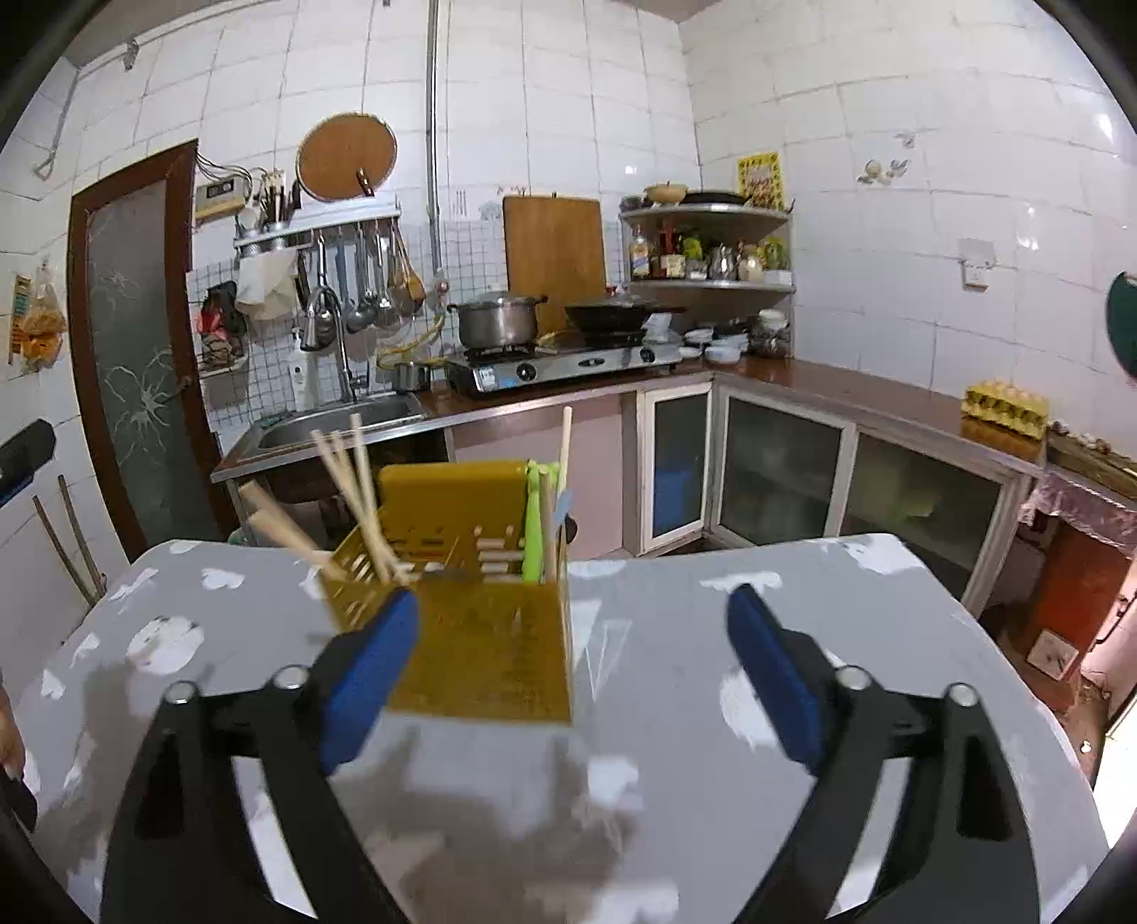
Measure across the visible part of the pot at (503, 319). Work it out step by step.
Physical span: about 23.5 cm
Edges: (458, 326), (535, 313)
Span in the image = sqrt((535 - 458)^2 + (326 - 313)^2) = 78 px
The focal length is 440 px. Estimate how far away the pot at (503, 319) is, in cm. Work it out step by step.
Depth = focal length * physical span / span in the image = 440 * 23.5 / 78 = 132.6 cm
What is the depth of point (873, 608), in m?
0.328
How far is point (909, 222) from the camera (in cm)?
102.0
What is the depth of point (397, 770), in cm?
22.5
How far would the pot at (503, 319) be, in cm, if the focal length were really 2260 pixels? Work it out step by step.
Depth = focal length * physical span / span in the image = 2260 * 23.5 / 78 = 680.9 cm
